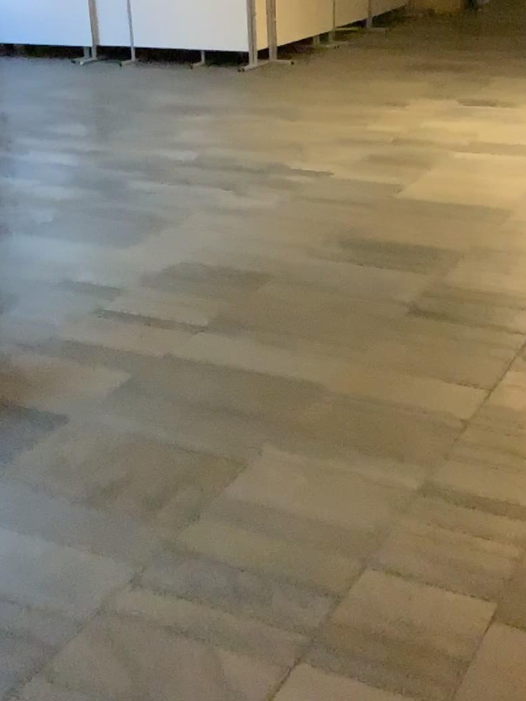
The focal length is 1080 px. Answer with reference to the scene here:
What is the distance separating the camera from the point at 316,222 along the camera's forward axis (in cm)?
477

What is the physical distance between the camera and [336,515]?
2.63 meters

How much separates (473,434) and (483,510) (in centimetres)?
39

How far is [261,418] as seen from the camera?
309 cm

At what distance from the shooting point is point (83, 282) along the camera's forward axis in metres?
4.16

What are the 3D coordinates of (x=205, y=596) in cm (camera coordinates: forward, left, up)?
(236, 12, -53)

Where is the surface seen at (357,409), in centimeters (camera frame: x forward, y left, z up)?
(314, -27, -17)

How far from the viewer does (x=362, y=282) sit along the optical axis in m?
4.09

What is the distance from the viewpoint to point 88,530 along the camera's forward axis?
2.60m

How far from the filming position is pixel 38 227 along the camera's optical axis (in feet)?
15.7

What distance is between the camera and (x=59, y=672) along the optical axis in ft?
7.03

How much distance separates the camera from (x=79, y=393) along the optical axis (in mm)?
3281

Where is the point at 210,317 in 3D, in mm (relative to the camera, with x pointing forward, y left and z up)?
(3807, 186, 115)
